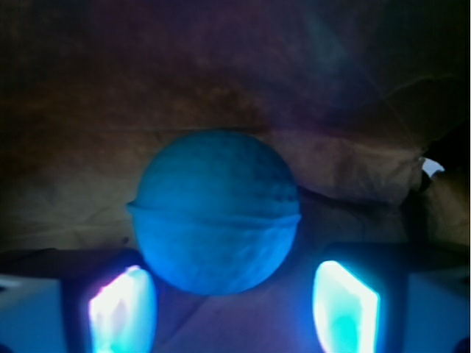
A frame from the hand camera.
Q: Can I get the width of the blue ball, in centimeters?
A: 4.0 cm.
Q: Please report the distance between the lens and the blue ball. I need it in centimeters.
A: 4.9 cm.
